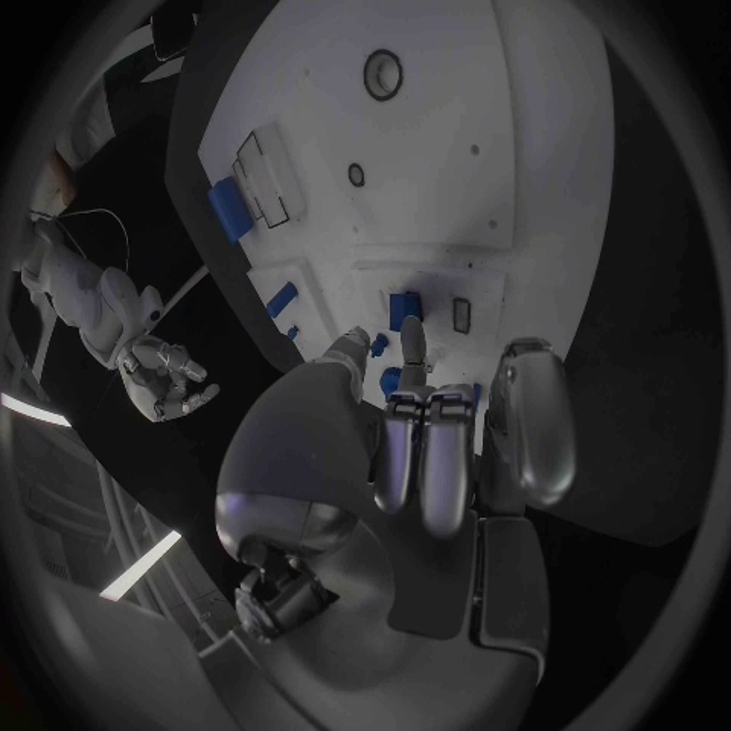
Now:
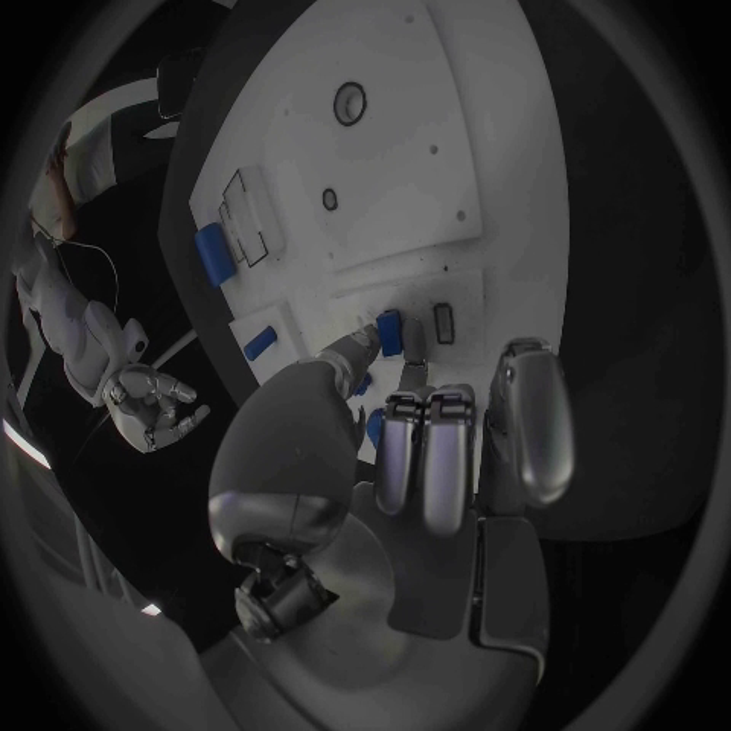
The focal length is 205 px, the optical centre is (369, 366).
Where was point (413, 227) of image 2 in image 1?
[442, 222]
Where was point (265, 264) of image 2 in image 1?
[285, 226]
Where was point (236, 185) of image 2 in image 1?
[251, 146]
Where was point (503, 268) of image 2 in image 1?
[525, 279]
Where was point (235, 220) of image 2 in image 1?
[251, 179]
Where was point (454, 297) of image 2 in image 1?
[474, 294]
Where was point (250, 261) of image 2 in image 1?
[269, 222]
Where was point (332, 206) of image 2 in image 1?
[359, 182]
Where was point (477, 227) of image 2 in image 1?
[507, 239]
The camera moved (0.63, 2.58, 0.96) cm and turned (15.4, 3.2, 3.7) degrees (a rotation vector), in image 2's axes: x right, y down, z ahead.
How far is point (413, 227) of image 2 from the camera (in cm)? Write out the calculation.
Match in image 1: (442, 222)
Lens distortion: too large to triangulate
Estimated depth ≈ 10.4 cm
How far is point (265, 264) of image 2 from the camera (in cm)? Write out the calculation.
Match in image 1: (285, 226)
Lens distortion: too large to triangulate
Estimated depth ≈ 18.6 cm
